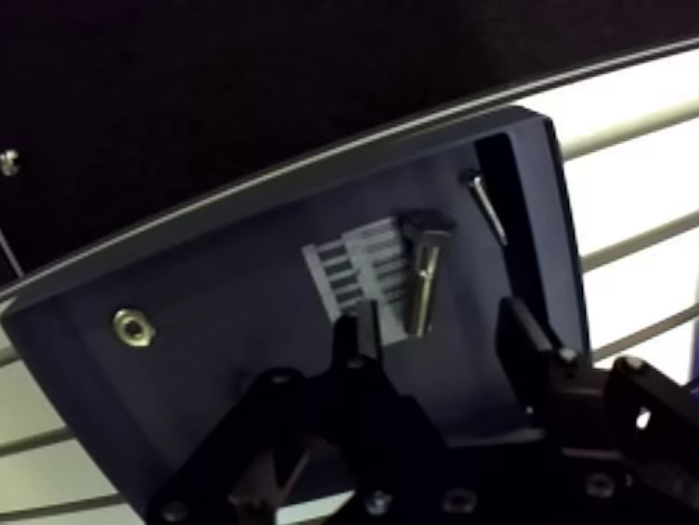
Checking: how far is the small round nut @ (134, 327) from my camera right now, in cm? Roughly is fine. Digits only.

20

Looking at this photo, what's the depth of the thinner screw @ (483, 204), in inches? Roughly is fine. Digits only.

7

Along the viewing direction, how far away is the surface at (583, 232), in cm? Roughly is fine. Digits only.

20

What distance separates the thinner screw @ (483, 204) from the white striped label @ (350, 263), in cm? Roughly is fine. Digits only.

5

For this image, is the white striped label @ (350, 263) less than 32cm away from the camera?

yes

